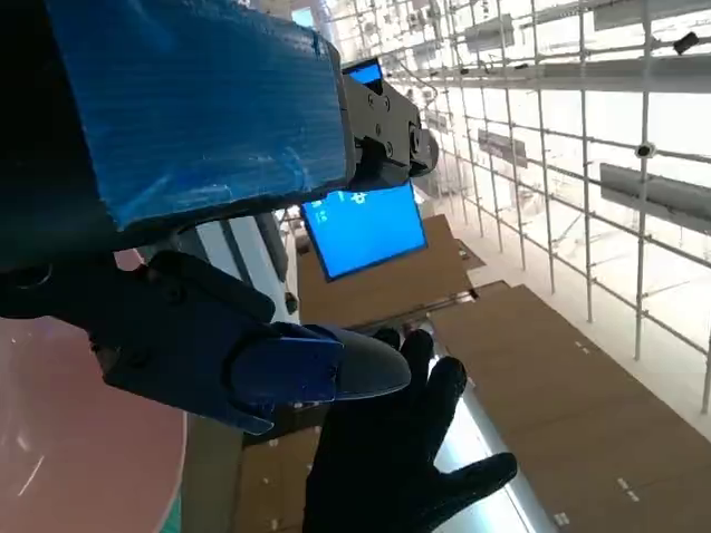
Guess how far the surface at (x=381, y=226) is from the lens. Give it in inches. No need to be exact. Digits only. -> 54
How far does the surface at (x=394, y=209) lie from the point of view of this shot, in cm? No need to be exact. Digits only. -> 135
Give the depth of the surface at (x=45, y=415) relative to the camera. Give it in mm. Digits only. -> 280
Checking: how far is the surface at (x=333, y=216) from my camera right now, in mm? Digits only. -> 1330
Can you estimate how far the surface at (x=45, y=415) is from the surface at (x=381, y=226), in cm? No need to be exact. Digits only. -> 114
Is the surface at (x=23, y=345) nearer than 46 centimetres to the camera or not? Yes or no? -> yes
